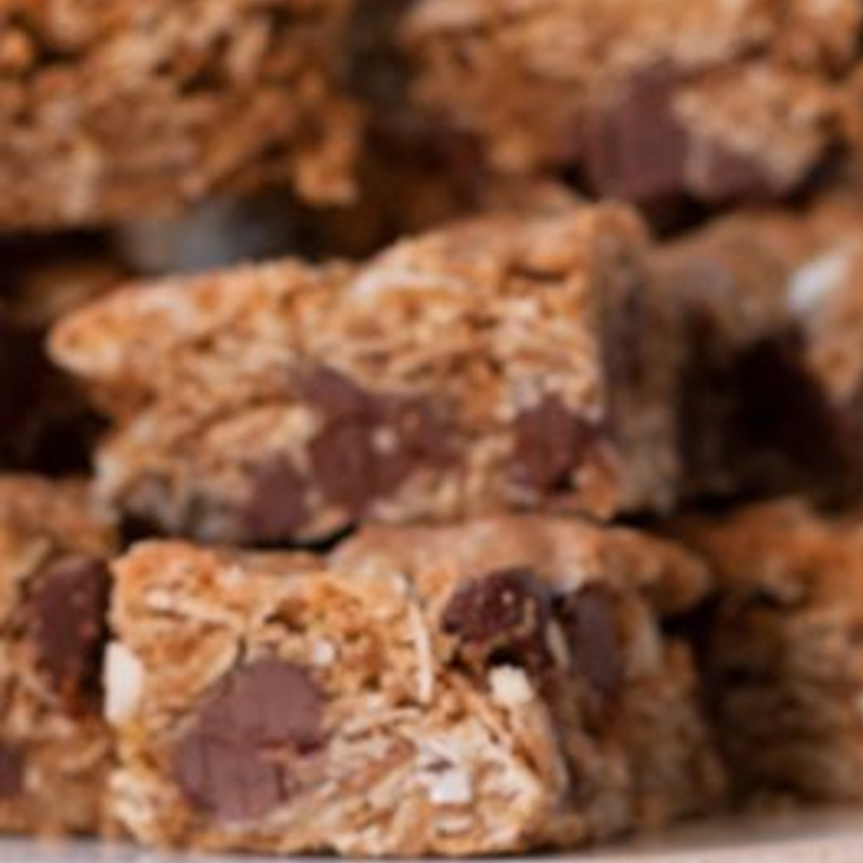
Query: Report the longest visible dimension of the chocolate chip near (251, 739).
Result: 1.4 cm
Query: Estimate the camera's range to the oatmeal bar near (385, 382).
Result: 44.2 cm
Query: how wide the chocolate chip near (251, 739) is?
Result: 1.0 cm
